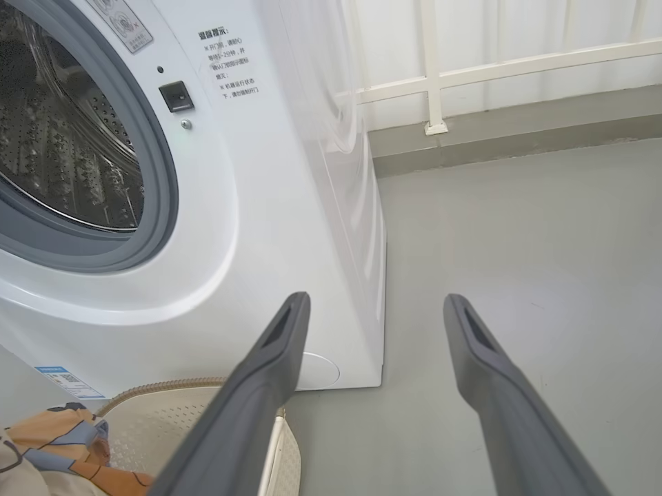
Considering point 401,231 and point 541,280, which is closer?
point 541,280

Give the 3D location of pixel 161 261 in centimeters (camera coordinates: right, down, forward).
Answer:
(-19.1, 1.5, 40.6)

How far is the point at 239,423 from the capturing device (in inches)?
2.45

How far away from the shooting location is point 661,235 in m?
0.574

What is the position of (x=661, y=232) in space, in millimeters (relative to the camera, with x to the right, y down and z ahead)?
(631, -30, 579)

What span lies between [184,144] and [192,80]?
57 millimetres

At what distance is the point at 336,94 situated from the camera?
40.9cm

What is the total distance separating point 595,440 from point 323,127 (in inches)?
18.98

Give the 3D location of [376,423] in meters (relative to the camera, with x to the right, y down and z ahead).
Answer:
(0.064, 0.247, 0.475)

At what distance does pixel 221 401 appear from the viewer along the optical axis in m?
0.067

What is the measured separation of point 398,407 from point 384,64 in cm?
93.1

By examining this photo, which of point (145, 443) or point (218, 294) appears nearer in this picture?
point (218, 294)

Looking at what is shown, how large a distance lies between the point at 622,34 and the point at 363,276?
1056 millimetres

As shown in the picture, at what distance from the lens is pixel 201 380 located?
0.461 meters

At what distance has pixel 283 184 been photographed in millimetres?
296

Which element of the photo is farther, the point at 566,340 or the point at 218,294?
the point at 566,340

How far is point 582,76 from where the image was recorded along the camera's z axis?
968 millimetres

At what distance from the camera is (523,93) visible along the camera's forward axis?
102.9cm

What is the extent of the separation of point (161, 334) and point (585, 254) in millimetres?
719

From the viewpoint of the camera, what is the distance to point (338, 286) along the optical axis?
36.7 cm

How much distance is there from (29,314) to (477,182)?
92.3cm

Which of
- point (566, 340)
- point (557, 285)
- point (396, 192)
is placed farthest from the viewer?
point (396, 192)

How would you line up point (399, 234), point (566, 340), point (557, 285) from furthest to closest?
point (399, 234) > point (557, 285) > point (566, 340)
